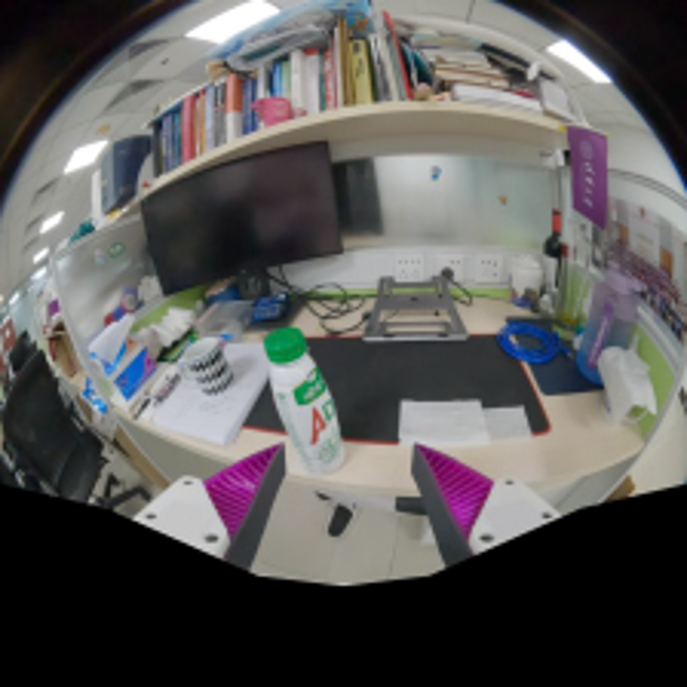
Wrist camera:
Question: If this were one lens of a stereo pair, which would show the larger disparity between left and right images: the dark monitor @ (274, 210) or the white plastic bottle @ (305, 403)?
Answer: the white plastic bottle

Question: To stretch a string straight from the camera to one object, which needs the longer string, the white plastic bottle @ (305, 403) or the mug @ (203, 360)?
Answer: the mug

